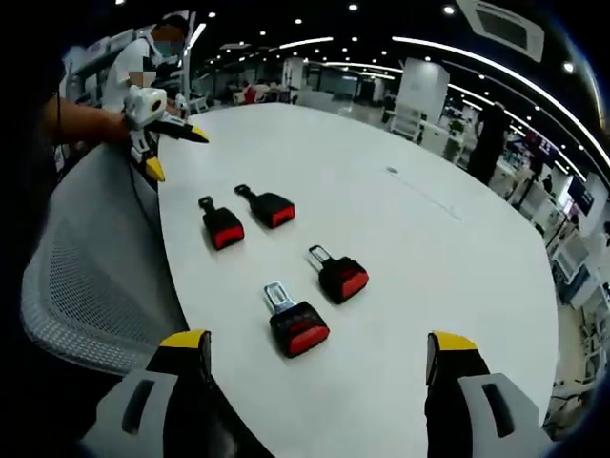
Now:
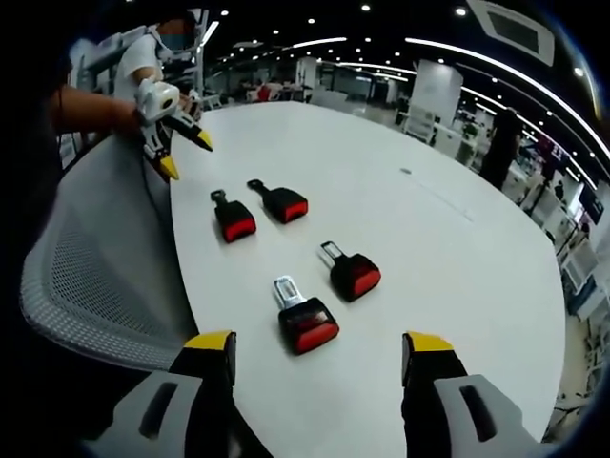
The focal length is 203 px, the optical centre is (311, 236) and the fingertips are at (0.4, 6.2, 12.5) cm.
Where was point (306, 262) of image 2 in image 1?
[294, 267]
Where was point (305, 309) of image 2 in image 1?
[295, 313]
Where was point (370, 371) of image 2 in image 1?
[363, 371]
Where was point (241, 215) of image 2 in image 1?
[229, 222]
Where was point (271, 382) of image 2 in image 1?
[266, 384]
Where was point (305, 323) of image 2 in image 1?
[296, 327]
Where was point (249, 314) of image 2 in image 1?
[241, 319]
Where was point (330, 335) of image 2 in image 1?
[321, 337]
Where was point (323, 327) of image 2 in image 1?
[314, 330]
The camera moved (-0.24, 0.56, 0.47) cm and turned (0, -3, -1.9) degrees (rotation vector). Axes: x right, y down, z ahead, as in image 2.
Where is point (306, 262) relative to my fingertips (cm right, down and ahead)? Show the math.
Match in image 1: (294, 267)
Lens distortion: small
Without the rotation = (294, 267) rotated by (0, 3, 1.9) degrees = (304, 266)
Shift in y = 266 - 262 = 4 px, too small to triangulate
Depth ≈ 27.6 cm
Right of the camera ≈ -0.6 cm
Down from the camera ≈ 3.7 cm
Offset = (right, down, depth) - fingertips = (-0.6, 3.7, 27.6) - (0.4, 6.2, 12.5) = (-1.0, -2.5, 15.1) cm
Between the fingers? no
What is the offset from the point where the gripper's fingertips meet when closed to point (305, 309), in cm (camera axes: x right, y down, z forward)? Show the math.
Match in image 1: (295, 313)
Lens distortion: small
Without the rotation = (295, 313) rotated by (0, 3, 1.9) degrees = (303, 312)
Shift in y = 312 - 309 = 3 px, too small to triangulate
Depth ≈ 19.5 cm
Right of the camera ≈ -0.6 cm
Down from the camera ≈ 7.4 cm
Offset = (right, down, depth) - fingertips = (-0.6, 7.4, 19.5) - (0.4, 6.2, 12.5) = (-1.0, 1.2, 7.0) cm
Between the fingers? no
